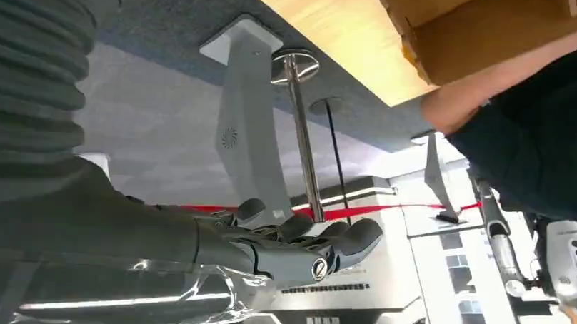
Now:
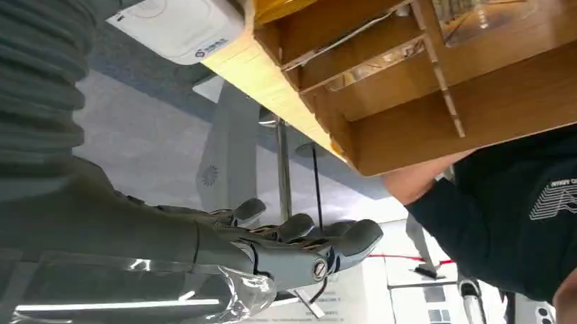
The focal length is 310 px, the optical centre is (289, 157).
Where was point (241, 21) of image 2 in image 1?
out of view
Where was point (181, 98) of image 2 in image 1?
[189, 62]
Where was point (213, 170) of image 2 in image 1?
[232, 133]
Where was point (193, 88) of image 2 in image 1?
[200, 50]
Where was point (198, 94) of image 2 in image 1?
[205, 57]
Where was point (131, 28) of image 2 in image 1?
out of view
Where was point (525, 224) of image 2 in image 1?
out of view
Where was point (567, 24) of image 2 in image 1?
out of view
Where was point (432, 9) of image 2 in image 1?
out of view
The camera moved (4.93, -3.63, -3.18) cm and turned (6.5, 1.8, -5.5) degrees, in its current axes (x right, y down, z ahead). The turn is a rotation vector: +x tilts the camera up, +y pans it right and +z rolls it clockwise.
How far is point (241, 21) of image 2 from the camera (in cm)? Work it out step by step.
In image 1: out of view, so can't triangulate
Depth by eye ≈ 25.7 cm
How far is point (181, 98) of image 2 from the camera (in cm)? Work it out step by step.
In image 1: (189, 62)
Lens distortion: small
Corrected for the turn = (189, 62) rotated by (-6.5, -1.8, 5.5) degrees = (189, 89)
Parallax in y = 89 - 98 = -9 px, too small to triangulate
Depth by eye ≈ 153.0 cm
